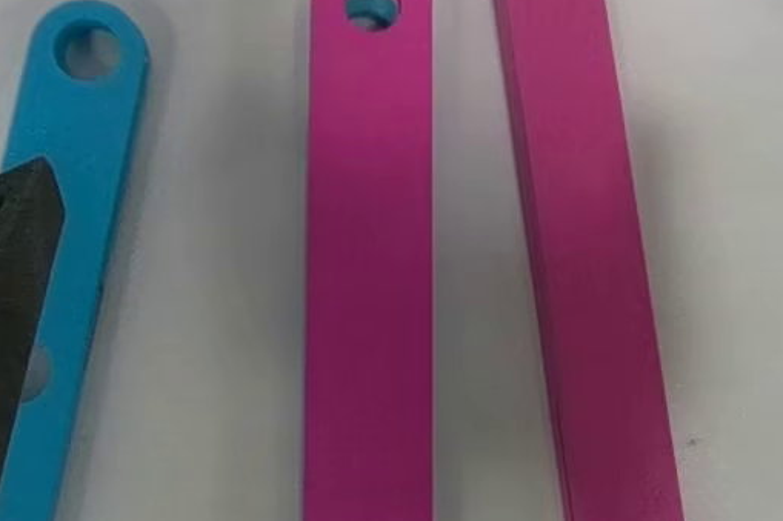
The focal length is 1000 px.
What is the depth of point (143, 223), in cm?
16.3
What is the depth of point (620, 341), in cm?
16.5
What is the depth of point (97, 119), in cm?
15.8
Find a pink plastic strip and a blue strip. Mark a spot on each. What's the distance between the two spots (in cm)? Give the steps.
Pink plastic strip: pixel (565, 102), depth: about 17.0 cm
Blue strip: pixel (73, 125), depth: about 15.8 cm
Difference across the image: about 8.1 cm
Depth difference = 17.0 - 15.8 = 1.2 cm
Straight-line distance = sqrt(difference across the image^2 + depth difference^2) = sqrt(8.1^2 + 1.2^2) = 8.2 cm
